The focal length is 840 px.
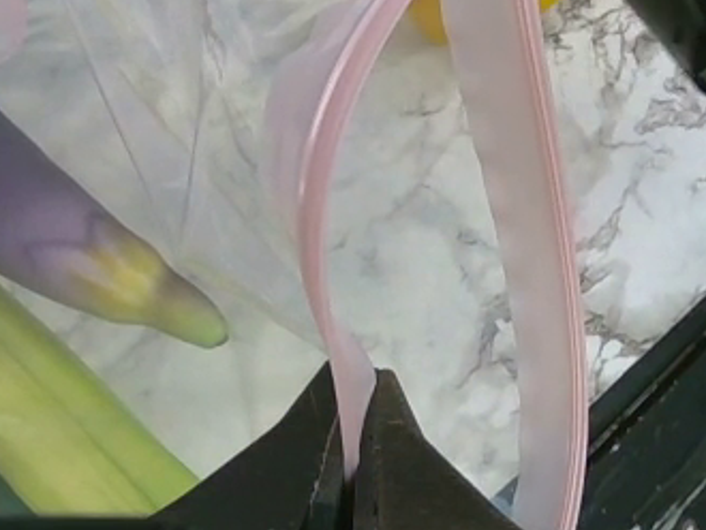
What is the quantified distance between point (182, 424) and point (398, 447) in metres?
0.28

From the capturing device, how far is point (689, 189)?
53.0 cm

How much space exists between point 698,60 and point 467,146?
0.679 feet

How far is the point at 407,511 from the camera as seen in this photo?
8.2 cm

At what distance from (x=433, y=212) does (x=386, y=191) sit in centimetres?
2.9

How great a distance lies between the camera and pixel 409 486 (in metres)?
0.09

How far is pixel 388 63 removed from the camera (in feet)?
1.44

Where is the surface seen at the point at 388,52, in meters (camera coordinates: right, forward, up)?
(0.019, 0.439, 0.111)

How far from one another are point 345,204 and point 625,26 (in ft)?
0.76

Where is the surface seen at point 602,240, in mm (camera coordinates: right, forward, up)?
(148, 491, 14)

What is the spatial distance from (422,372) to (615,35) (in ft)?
0.82

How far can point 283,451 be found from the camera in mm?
100

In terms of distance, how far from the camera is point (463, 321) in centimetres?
44.2

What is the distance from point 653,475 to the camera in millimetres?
490

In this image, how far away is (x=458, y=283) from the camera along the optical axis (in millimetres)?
443

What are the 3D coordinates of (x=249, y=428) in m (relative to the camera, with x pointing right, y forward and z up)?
(-0.047, 0.383, -0.075)

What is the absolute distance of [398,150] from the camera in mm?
435
